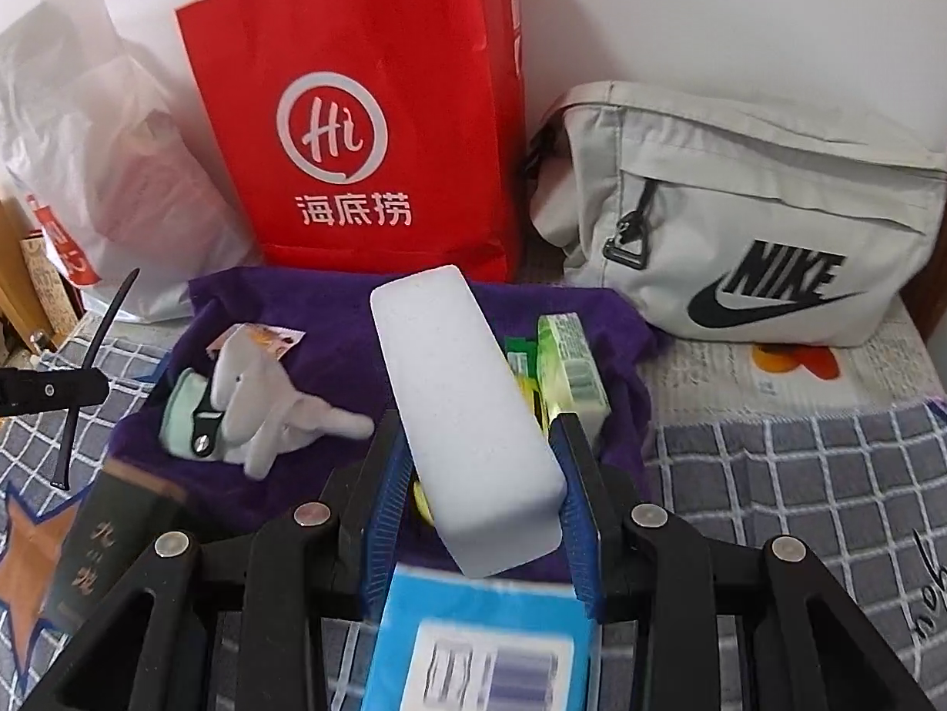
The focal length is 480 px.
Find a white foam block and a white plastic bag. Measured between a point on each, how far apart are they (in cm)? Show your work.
White foam block: pixel (486, 466), depth ≈ 9.8 cm
White plastic bag: pixel (96, 156), depth ≈ 26.2 cm
Offset across the image ≈ 33.2 cm
Depth offset = 26.2 - 9.8 = 16.4 cm
Straight-line distance = sqrt(offset across the image^2 + depth offset^2) = sqrt(33.2^2 + 16.4^2) = 37.0 cm
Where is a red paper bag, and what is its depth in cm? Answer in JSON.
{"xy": [362, 83], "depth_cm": 27.1}
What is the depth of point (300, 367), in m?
0.342
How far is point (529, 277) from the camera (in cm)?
39.8
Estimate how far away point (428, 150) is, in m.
0.298
